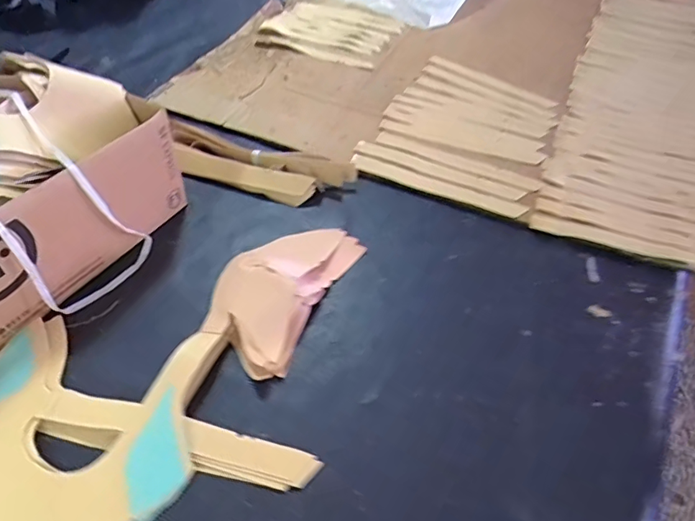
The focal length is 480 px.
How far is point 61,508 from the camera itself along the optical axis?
276mm

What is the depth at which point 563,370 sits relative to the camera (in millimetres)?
357

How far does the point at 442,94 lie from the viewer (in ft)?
1.938

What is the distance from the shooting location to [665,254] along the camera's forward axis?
0.423 metres

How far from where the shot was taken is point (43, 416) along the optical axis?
0.309 meters

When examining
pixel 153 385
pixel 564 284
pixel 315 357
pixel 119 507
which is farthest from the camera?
pixel 564 284

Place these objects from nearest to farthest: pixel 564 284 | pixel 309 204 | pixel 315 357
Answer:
pixel 315 357
pixel 564 284
pixel 309 204

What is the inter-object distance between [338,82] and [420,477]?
0.469 m

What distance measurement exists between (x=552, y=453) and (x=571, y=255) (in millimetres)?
186

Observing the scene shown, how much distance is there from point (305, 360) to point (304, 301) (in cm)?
4.5

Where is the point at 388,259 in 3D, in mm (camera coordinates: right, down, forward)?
(35, -1, 419)

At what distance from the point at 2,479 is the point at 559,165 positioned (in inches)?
20.72

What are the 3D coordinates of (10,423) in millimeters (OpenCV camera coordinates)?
(-212, 102, 306)

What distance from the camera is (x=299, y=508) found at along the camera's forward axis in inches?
11.32

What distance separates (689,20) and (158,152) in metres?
0.712

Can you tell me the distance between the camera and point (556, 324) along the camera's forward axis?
38.3 cm

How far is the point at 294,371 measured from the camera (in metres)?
0.345

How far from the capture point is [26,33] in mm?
665

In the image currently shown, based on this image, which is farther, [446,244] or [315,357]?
[446,244]

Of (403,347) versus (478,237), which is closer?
(403,347)

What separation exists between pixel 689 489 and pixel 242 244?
3.889ft

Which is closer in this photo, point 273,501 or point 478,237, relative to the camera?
point 273,501

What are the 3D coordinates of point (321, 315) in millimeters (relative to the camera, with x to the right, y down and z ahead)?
(-20, 43, 380)
